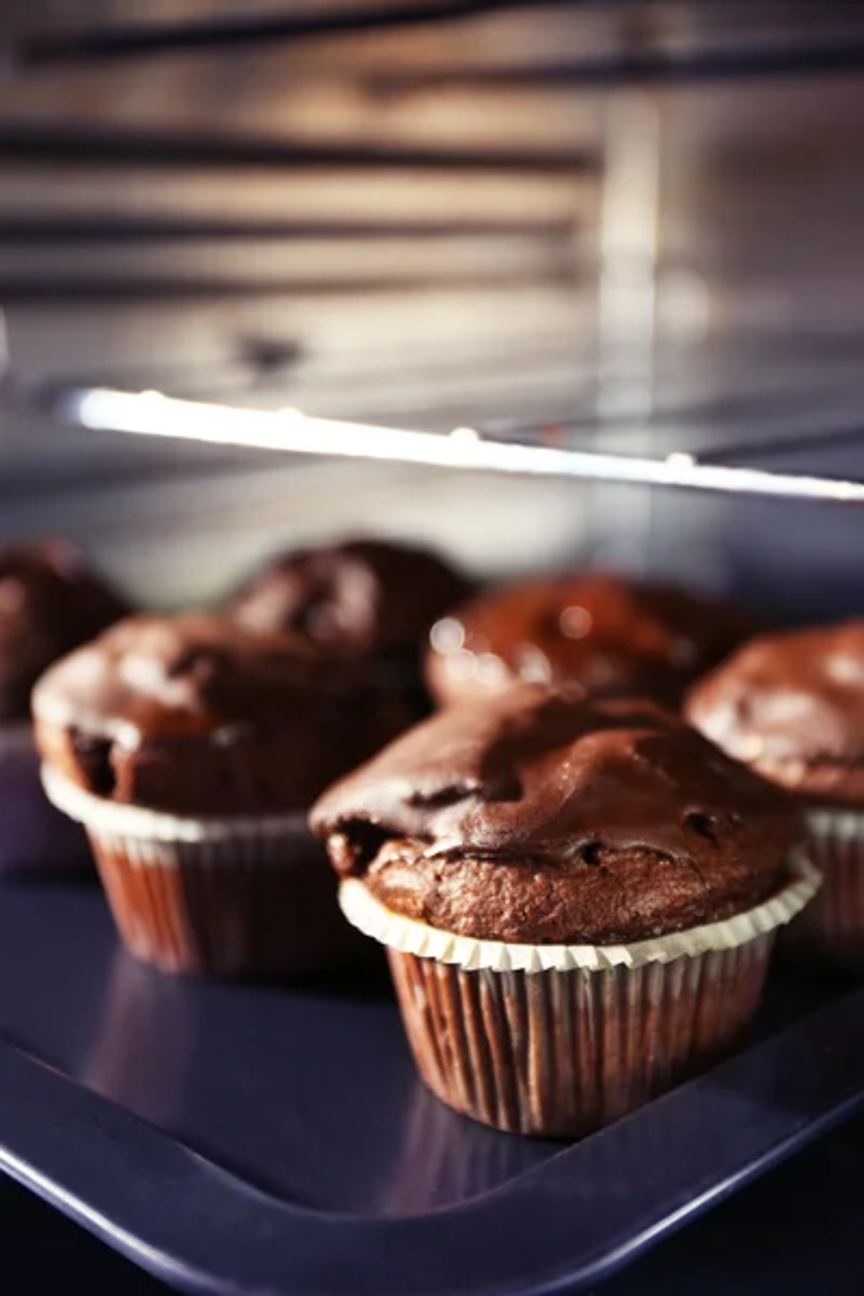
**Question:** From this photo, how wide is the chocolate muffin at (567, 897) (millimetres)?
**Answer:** 71

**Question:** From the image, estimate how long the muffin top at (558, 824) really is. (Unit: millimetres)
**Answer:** 73

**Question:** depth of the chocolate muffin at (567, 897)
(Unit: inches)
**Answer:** 13.5

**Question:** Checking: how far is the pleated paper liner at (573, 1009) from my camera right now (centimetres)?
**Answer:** 35.5

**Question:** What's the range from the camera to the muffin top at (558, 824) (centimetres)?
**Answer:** 34.5

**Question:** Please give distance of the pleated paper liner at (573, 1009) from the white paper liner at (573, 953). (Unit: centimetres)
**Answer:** 1.4

